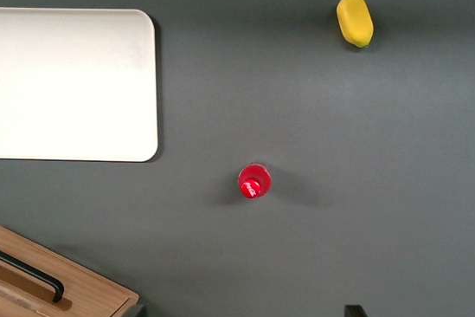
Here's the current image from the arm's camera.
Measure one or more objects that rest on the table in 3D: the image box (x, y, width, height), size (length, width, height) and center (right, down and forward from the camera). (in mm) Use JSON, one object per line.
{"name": "red bottle", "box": [238, 163, 34, 36], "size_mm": [48, 40, 193], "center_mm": [30, 27, 547]}

